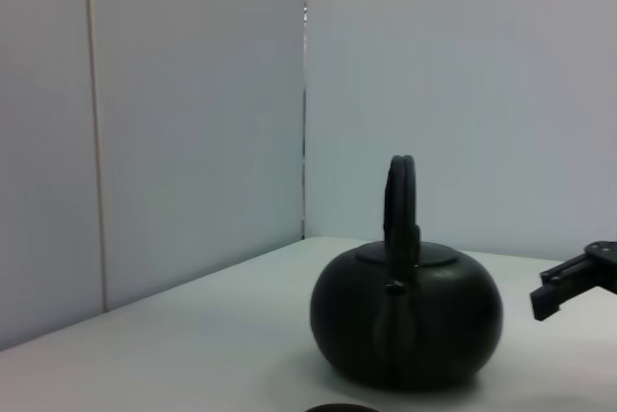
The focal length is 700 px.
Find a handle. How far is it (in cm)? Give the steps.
Pixel: (401, 228)
Edge pixels: (396, 156), (406, 281)
Size in pixels = sqrt((406 - 396)^2 + (281 - 156)^2) = 125 px
Physical size: about 8.4 cm
Distance from the camera = focal length * physical size / size in pixels = 700 * 8.4 / 125 = 47.0 cm
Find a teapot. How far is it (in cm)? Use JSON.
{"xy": [406, 309], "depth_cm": 40.6}
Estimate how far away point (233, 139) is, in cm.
82.6
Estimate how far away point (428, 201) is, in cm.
92.4
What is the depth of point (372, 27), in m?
0.912
